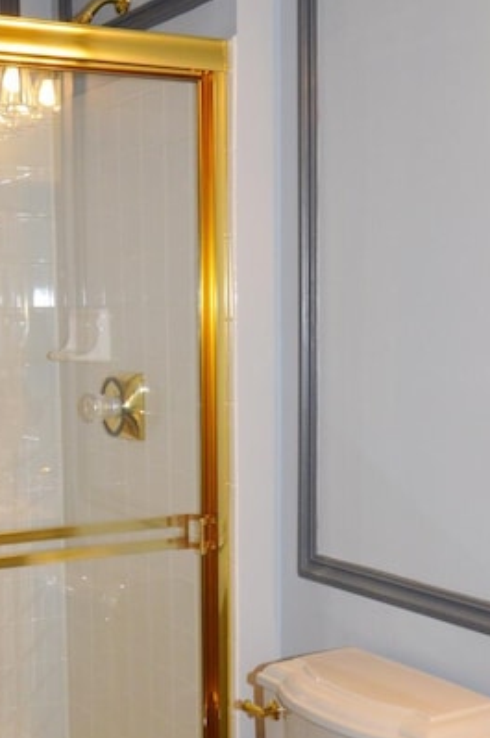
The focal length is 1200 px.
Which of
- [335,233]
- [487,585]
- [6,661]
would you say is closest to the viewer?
[487,585]

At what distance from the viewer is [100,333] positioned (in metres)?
2.59

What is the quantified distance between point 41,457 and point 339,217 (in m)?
0.96

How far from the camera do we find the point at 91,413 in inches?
105

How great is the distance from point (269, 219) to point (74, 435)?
27.3 inches

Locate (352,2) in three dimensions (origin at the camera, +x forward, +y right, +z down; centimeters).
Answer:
(218, 19, -64)

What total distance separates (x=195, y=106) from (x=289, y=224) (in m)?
0.29

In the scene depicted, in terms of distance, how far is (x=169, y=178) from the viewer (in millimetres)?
2429

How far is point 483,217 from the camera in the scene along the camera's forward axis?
6.21 feet

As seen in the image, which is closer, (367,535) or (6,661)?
(367,535)

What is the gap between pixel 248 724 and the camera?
2392 millimetres

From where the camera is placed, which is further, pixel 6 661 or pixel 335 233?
pixel 6 661

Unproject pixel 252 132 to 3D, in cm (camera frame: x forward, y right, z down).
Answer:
(237, 1, -46)

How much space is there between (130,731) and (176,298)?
987 millimetres

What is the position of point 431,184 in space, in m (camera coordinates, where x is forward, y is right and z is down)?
(2.00, 0.30, -0.30)

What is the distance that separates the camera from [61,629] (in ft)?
9.18

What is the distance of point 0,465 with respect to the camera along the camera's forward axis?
9.05ft

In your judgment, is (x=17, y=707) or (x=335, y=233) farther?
(x=17, y=707)

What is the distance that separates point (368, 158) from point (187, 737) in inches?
47.9

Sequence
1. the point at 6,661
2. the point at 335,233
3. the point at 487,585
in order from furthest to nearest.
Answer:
the point at 6,661 > the point at 335,233 > the point at 487,585

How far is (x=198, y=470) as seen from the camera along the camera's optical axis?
7.86 ft

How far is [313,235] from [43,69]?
0.59 m

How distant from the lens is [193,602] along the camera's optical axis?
7.93ft
